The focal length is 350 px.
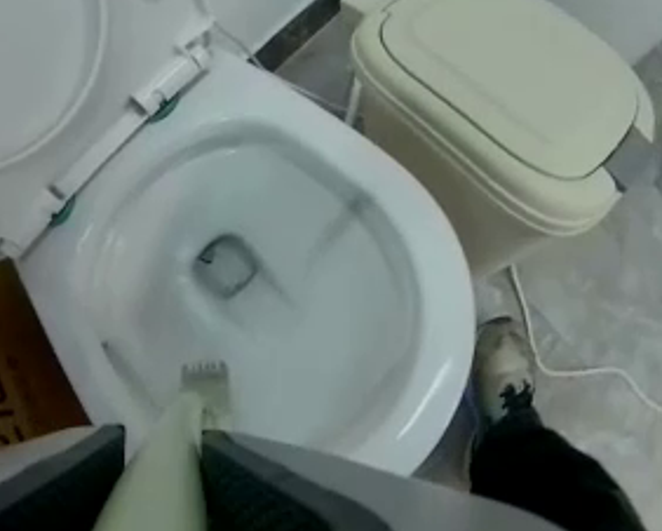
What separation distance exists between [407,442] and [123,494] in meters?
0.217

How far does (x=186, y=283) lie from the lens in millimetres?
455

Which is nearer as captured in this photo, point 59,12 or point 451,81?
point 59,12

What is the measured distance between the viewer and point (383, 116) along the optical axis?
35.9 cm

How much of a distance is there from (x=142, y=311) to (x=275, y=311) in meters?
0.169

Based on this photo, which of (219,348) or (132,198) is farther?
(219,348)

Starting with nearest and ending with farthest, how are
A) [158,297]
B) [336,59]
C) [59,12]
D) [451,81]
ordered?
[59,12], [451,81], [158,297], [336,59]

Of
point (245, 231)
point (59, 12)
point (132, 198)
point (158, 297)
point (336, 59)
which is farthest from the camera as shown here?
point (336, 59)

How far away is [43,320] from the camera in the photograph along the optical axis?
278 mm

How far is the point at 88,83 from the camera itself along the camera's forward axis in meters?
0.235

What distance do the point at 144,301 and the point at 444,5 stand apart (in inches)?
18.02

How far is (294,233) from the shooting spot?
1.370 ft

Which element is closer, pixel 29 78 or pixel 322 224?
pixel 29 78

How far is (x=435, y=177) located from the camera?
0.360 meters

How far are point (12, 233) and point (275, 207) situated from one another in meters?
0.299

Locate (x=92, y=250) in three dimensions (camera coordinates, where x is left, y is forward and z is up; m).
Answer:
(0.247, 0.315, 0.017)

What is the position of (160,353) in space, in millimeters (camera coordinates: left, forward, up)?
(184, 359, -102)

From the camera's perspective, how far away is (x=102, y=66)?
23.9 centimetres

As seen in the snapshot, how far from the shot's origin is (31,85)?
0.200 m

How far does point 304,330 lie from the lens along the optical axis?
405 mm

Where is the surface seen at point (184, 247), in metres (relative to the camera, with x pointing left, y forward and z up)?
(0.192, 0.447, 0.024)

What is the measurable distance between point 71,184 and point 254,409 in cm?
30.5

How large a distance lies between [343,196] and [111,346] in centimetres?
27.5
